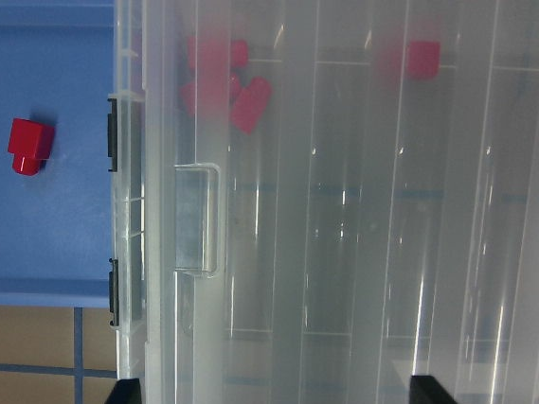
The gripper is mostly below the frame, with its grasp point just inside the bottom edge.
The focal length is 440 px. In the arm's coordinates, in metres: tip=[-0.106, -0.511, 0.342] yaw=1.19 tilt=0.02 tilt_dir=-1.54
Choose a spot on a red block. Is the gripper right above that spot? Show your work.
Red block: at (30, 142)
Spot straight below the gripper: (256, 243)
Offset right in the picture: about -0.237 m
Offset up in the picture: about 0.115 m
Picture right, in the arm's axes = (cos(yaw), sin(yaw)) = (cos(1.19), sin(1.19)) = (0.372, 0.928)
Picture up, in the arm's axes = (-sin(yaw), cos(yaw)) = (-0.928, 0.372)
Move = offset right * picture right + offset up * picture up = -0.237 * (0.372, 0.928) + 0.115 * (-0.928, 0.372) = (-0.195, -0.177) m
Goal = tip + move = (-0.106, -0.511) + (-0.195, -0.177) = (-0.301, -0.688) m
Distance to move = sqrt((-0.195)^2 + (-0.177)^2) = 0.263 m
Lined up (within 0.02 m)? 0.263 >= 0.02, so no
